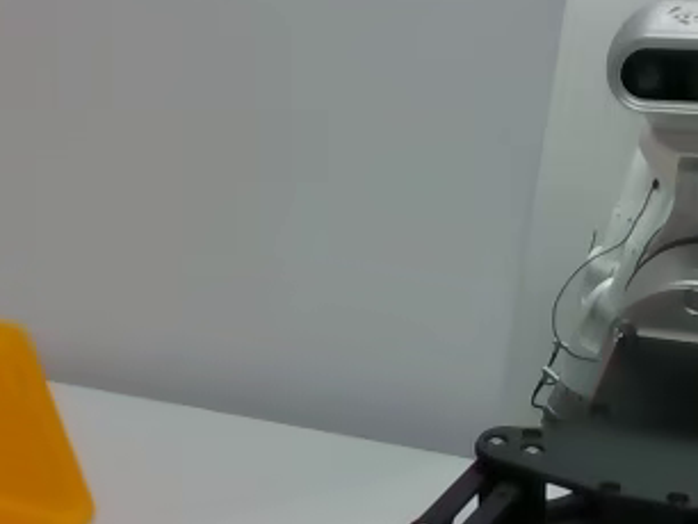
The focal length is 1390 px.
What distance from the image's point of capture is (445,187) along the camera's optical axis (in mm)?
840

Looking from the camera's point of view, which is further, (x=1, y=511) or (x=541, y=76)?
(x=541, y=76)

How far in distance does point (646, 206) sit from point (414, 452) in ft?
4.282

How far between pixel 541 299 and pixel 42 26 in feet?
5.226

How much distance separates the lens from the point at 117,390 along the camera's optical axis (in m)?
0.879

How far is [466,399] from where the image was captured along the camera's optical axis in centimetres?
86.1

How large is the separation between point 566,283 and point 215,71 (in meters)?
1.413

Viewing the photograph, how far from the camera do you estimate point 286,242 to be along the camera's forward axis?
2.804ft

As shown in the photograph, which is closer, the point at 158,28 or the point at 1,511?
the point at 1,511

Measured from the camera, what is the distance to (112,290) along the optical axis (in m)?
0.870

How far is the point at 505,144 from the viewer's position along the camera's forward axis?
0.834 metres

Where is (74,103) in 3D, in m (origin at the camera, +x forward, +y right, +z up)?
(0.852, -0.170, 0.098)

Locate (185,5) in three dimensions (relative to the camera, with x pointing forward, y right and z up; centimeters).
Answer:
(83.6, -9.9, 15.6)

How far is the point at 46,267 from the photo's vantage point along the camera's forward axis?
0.872 meters

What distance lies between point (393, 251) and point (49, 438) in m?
0.388

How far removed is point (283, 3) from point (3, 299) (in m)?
0.259

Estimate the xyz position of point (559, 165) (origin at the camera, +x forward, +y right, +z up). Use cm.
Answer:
(243.9, 36.9, 17.0)

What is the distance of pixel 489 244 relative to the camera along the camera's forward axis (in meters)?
0.844

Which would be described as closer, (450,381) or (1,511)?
(1,511)

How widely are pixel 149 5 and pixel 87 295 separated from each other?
0.186 m

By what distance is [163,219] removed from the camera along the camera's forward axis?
860 mm
